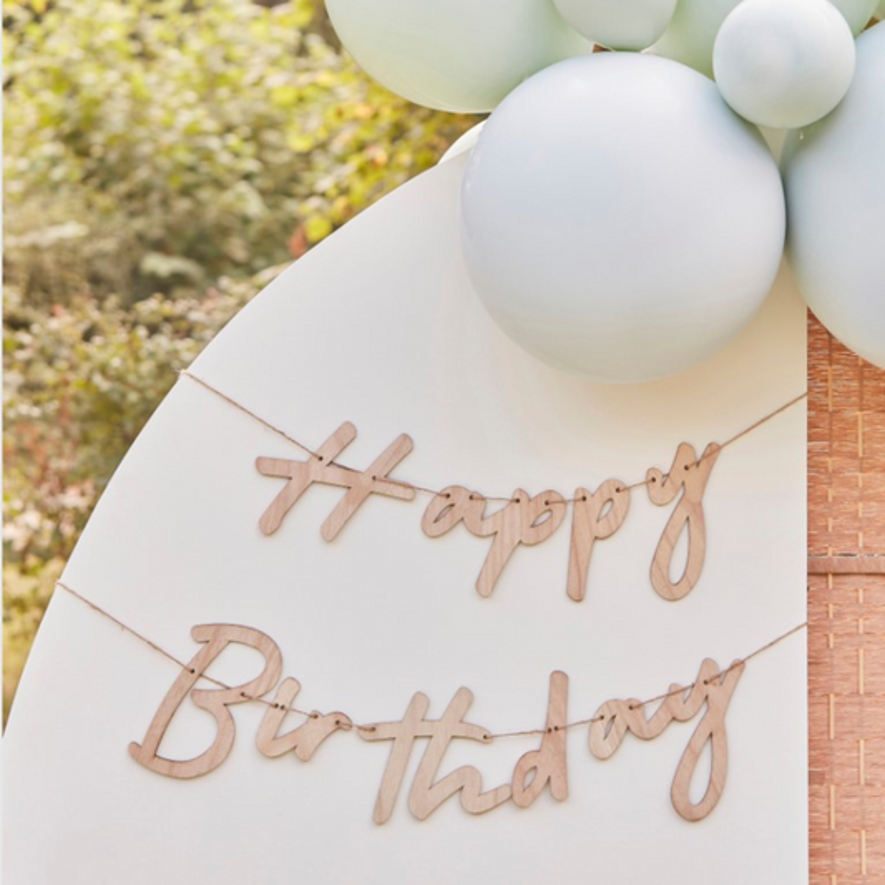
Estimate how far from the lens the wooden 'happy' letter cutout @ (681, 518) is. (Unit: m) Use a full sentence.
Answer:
Looking through the camera, the wooden 'happy' letter cutout @ (681, 518) is about 2.40 metres away.
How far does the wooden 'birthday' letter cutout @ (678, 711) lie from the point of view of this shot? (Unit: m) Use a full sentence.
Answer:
In camera coordinates, the wooden 'birthday' letter cutout @ (678, 711) has a depth of 2.37 metres.
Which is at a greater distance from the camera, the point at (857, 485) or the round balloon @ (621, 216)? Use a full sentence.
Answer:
When the point at (857, 485) and the round balloon @ (621, 216) are compared by camera distance, the farther is the point at (857, 485).
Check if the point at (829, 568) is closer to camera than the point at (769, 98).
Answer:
no
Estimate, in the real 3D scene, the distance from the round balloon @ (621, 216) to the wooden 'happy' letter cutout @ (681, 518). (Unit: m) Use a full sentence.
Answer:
Measured in 3D, the distance from the round balloon @ (621, 216) to the wooden 'happy' letter cutout @ (681, 518) is 0.45 metres.
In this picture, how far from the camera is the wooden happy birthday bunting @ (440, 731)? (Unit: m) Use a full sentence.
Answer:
The wooden happy birthday bunting @ (440, 731) appears at a camera distance of 2.36 metres.
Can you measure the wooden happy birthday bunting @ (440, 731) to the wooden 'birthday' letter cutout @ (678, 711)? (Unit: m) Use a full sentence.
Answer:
The direct distance between the wooden happy birthday bunting @ (440, 731) and the wooden 'birthday' letter cutout @ (678, 711) works out to 0.29 metres.
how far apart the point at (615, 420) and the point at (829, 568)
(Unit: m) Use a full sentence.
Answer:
From the point at (615, 420) to the point at (829, 568) it is 0.34 metres.
